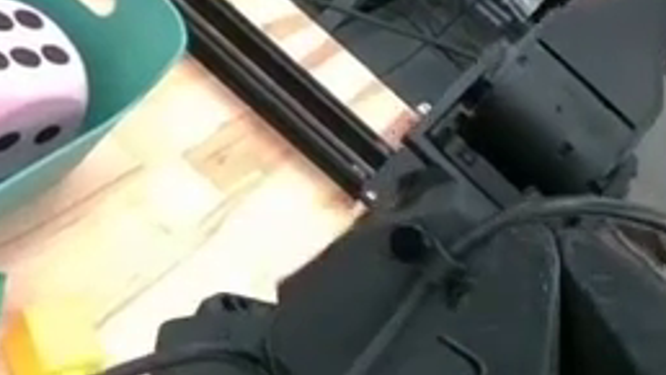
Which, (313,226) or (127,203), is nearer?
(127,203)

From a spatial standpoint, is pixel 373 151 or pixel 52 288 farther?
pixel 373 151

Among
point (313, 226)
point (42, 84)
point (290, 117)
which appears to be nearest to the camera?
point (42, 84)

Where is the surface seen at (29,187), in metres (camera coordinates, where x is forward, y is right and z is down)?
(0.502, -0.165, -0.001)

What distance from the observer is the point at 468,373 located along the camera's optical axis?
67 mm

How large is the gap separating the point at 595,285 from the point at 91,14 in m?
0.525

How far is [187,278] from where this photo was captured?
0.571 meters

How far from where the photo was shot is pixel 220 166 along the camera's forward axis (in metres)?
0.660

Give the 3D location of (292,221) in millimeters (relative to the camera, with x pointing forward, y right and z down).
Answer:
(662, -27, 25)

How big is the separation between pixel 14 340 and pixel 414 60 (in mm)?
2218

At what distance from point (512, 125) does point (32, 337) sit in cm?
27.3

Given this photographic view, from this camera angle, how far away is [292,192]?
686mm

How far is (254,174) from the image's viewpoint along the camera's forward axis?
0.676 meters

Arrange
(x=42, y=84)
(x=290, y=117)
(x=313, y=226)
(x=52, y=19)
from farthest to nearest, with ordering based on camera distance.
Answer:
(x=290, y=117) > (x=313, y=226) > (x=52, y=19) > (x=42, y=84)

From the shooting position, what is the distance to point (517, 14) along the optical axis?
3143mm

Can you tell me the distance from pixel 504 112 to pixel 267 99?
17.16 inches

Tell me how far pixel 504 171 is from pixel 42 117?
296 mm

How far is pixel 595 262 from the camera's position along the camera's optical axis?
9.1cm

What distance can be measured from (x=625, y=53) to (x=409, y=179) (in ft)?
0.358

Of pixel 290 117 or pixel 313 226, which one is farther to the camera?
pixel 290 117

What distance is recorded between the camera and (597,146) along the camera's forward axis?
310 mm

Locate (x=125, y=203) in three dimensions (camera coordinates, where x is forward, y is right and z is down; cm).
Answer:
(58.6, -13.3, 0.9)

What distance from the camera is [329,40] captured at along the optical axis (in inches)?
34.48
